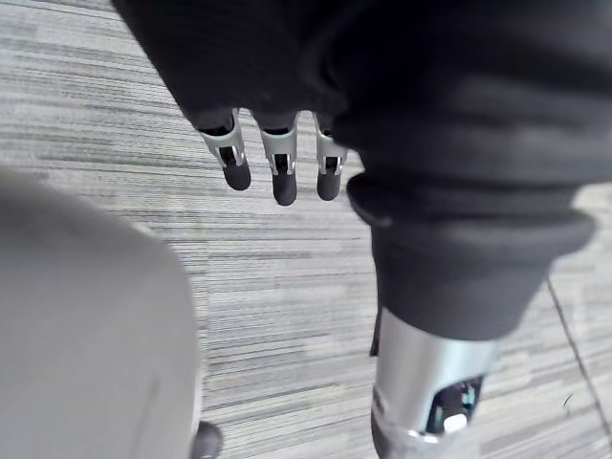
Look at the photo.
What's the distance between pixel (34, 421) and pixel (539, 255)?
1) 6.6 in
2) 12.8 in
1) 6.6 in
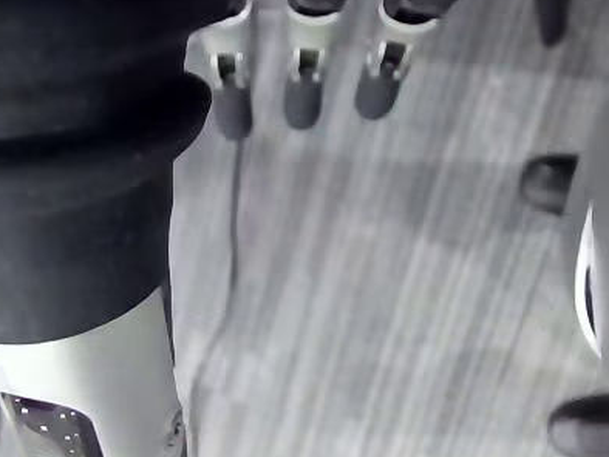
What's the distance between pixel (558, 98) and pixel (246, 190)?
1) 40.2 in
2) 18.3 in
2) 18.3 in
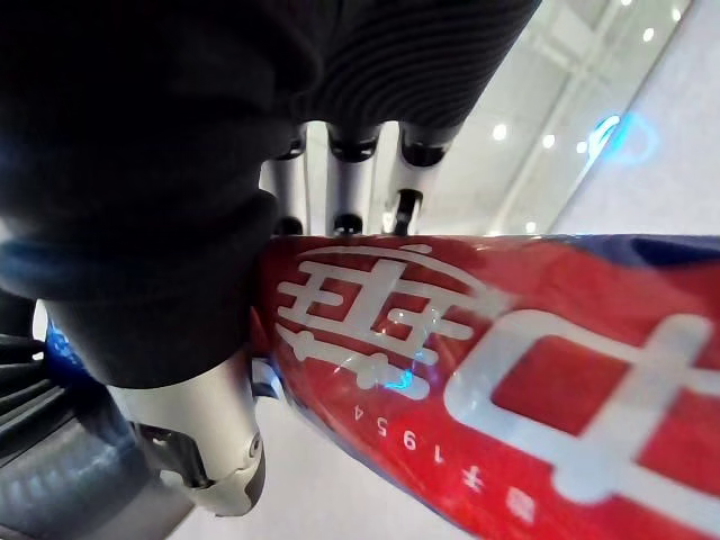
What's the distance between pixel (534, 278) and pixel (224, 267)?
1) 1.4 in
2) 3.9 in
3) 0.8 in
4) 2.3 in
4) 2.3 in
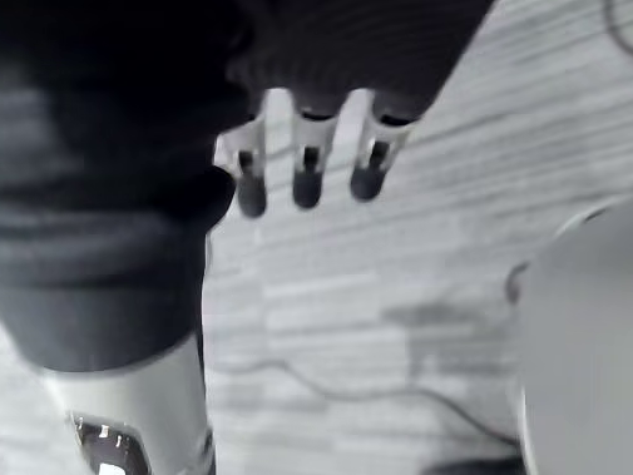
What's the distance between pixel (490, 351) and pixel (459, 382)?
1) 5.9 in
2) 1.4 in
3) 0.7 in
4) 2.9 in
4) 2.9 in
